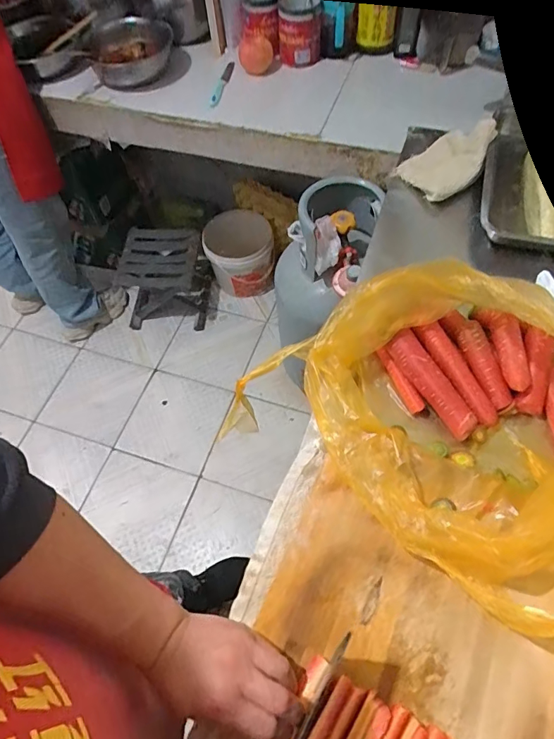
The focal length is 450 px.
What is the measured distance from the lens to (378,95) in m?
1.149

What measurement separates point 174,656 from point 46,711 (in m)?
0.126

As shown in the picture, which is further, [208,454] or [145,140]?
[208,454]

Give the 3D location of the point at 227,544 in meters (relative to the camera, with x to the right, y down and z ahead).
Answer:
(-0.139, 0.487, 1.260)

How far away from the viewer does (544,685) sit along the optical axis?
42.0 centimetres

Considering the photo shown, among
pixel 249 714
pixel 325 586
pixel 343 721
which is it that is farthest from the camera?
pixel 325 586

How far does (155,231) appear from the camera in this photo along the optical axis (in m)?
1.612

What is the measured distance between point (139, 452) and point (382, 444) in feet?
3.575

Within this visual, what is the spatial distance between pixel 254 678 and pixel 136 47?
44.94 inches

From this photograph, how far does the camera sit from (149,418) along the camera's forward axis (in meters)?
1.497

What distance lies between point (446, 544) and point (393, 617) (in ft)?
0.308

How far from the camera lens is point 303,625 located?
45.6 cm

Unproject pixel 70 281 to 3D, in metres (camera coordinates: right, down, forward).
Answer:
(-0.680, -0.291, 1.484)

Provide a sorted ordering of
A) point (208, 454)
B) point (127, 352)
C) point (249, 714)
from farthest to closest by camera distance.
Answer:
point (127, 352), point (208, 454), point (249, 714)

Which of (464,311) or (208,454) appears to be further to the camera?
(208,454)

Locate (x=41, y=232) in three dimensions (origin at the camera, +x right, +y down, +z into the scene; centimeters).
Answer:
(-67.8, -39.4, 129.8)

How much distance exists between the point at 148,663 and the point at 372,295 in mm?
439

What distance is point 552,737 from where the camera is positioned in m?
0.402

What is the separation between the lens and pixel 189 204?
1.604 m

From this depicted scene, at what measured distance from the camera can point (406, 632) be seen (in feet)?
1.484

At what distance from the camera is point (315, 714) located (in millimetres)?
411

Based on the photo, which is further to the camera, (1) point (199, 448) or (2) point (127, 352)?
(2) point (127, 352)

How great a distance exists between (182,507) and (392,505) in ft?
3.206
